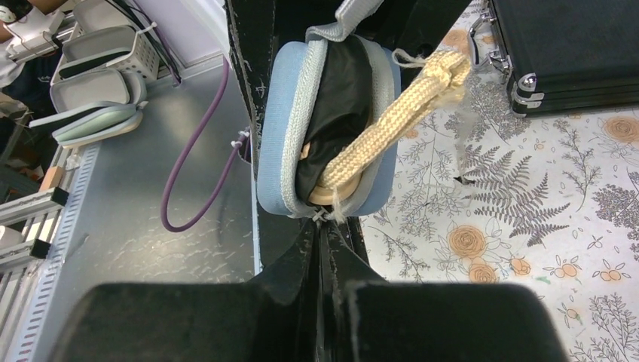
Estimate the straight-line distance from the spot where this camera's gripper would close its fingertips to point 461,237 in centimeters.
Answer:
27.9

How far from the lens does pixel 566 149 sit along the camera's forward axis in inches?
15.45

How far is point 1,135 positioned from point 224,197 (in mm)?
2347

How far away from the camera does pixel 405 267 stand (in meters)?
0.373

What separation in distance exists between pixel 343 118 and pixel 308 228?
0.046 meters

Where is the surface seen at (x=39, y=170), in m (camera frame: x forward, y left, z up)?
(2.162, 1.900, 0.099)

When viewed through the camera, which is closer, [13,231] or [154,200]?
[154,200]

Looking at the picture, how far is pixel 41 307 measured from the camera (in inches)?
19.35

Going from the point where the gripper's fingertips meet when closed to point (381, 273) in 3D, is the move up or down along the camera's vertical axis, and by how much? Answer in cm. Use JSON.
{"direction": "down", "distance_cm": 8.4}

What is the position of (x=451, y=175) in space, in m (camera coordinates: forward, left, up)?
(0.417, -0.165, 0.012)

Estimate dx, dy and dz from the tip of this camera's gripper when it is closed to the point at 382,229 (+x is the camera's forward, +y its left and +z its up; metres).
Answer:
(0.255, -0.075, -0.037)

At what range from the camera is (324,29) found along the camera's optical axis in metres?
0.110

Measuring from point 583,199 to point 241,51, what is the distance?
0.399 m

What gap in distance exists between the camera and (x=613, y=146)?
379 mm

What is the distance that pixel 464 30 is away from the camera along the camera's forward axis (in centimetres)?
54.7

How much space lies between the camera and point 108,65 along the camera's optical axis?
676mm

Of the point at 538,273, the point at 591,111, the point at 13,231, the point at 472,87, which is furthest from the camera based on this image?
the point at 13,231

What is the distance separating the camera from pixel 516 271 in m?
0.339

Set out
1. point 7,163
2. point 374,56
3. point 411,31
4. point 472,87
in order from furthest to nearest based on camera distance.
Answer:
point 7,163 > point 472,87 > point 411,31 > point 374,56

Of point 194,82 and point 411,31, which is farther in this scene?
point 194,82

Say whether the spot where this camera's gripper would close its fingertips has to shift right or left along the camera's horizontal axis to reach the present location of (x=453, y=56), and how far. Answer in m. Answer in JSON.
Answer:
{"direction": "right", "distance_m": 0.041}

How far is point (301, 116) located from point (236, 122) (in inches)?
20.00

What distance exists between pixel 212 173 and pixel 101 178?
25.1cm

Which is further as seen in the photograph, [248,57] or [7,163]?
[7,163]

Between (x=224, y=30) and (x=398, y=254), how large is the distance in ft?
1.080

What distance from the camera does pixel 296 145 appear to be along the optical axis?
4.05 inches

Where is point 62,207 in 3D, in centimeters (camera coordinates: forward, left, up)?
(59.9, 48.4, -4.1)
